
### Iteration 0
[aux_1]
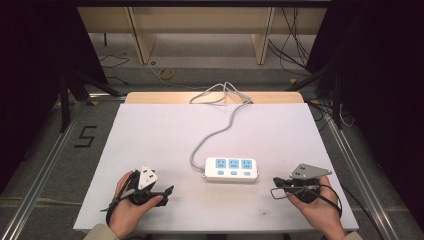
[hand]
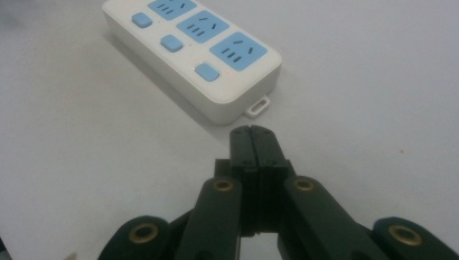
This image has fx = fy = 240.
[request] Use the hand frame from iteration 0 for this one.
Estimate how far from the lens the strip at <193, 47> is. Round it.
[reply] The strip at <193, 47> sits 19 cm from the camera.
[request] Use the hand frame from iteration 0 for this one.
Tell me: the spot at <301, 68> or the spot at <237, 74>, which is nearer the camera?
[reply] Of the spot at <301, 68> and the spot at <237, 74>, the one in front from the camera's view is the spot at <237, 74>.

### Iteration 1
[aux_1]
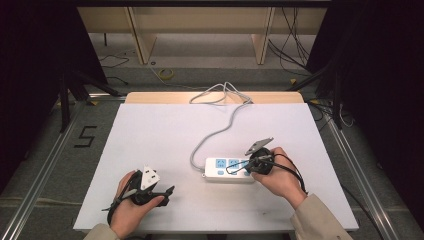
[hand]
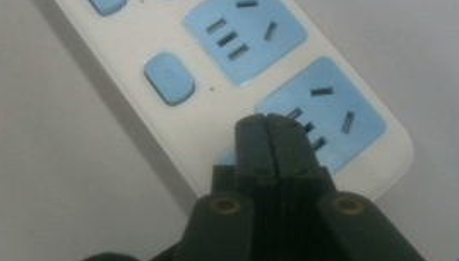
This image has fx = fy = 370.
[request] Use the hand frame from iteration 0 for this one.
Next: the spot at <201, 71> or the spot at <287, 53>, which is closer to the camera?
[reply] In the depth comparison of the spot at <201, 71> and the spot at <287, 53>, the closer one is the spot at <201, 71>.
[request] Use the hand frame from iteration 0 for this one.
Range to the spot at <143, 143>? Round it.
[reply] The picture puts the spot at <143, 143> at a depth of 18 cm.
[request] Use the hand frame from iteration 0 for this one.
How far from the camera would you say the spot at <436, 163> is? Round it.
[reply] The spot at <436, 163> appears at a camera distance of 17 cm.
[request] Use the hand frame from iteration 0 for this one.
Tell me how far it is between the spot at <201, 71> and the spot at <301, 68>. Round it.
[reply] The straight-line distance between the spot at <201, 71> and the spot at <301, 68> is 10 cm.
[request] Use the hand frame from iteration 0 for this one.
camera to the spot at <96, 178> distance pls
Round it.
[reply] The camera sees the spot at <96, 178> at a depth of 16 cm.
